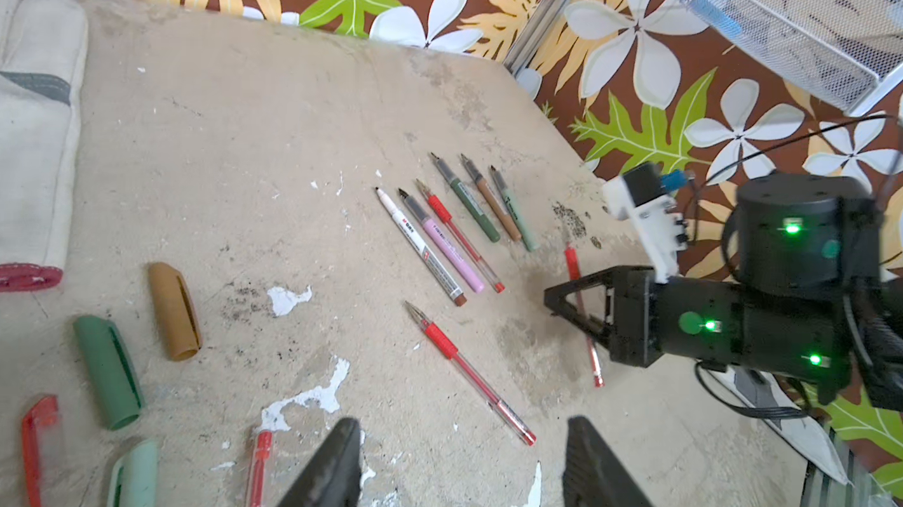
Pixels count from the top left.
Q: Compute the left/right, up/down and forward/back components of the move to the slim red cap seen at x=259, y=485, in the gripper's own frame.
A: left 10.6 cm, down 13.6 cm and forward 7.4 cm
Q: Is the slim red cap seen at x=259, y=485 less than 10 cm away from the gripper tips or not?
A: no
